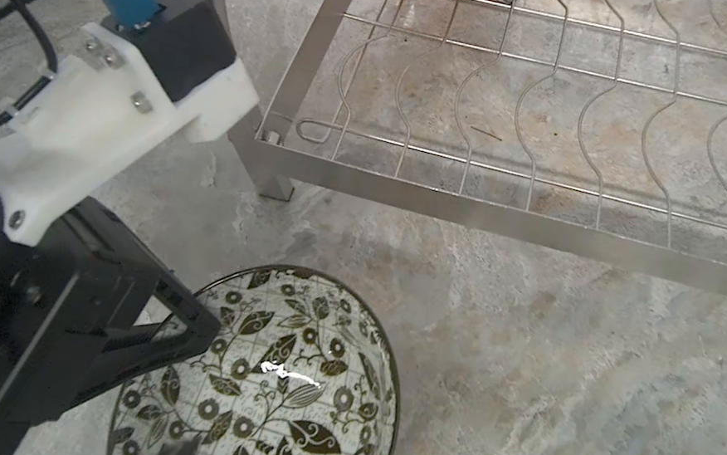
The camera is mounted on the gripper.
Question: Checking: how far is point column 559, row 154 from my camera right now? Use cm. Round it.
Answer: Point column 559, row 154 sits about 36 centimeters away.

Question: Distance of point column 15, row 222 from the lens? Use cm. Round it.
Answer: Roughly 20 centimeters from the viewpoint.

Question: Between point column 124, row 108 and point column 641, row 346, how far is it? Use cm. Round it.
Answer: 27 centimeters or so.

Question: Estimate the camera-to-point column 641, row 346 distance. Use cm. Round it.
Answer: I'd estimate 30 centimeters.

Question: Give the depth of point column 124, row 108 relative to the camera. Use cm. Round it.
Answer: Estimated at 20 centimeters.

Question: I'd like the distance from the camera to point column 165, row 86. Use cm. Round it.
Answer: I'd estimate 20 centimeters.

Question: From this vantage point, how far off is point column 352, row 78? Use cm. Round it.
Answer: Its depth is about 40 centimeters.

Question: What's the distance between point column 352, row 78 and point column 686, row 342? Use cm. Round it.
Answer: It's about 27 centimeters.

